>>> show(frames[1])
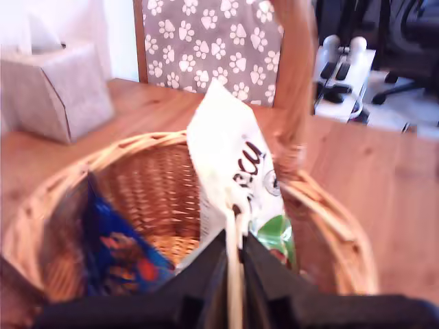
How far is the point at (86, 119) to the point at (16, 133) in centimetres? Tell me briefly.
Close to 12.7 centimeters.
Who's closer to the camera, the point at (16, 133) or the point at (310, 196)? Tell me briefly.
Should be the point at (310, 196).
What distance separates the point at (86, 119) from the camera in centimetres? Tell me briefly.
It's about 47.6 centimeters away.
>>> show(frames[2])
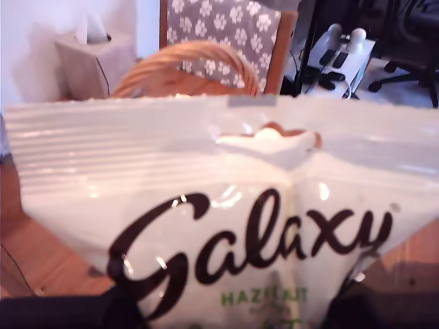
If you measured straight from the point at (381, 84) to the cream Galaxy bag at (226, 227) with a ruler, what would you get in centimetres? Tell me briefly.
Estimated: 289.5 centimeters.
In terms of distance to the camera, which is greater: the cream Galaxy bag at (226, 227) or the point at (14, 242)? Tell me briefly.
Farther: the point at (14, 242)
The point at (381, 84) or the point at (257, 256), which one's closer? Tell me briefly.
Going with the point at (257, 256).
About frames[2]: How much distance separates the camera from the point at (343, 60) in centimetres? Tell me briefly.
About 182.6 centimeters.
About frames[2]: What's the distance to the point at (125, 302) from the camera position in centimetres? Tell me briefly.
Roughly 6.0 centimeters from the viewpoint.
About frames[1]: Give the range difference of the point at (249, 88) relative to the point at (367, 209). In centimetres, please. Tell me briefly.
By about 20.9 centimeters.
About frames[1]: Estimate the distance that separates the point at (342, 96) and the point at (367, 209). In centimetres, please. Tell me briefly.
About 126.8 centimeters apart.
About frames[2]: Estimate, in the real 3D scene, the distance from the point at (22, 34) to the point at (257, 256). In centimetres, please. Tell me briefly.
My estimate is 65.8 centimeters.
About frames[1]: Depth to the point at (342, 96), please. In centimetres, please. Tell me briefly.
The point at (342, 96) sits about 147.8 centimeters away.
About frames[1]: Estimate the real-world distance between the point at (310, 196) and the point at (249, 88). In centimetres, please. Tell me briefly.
Best guess: 39.2 centimeters.
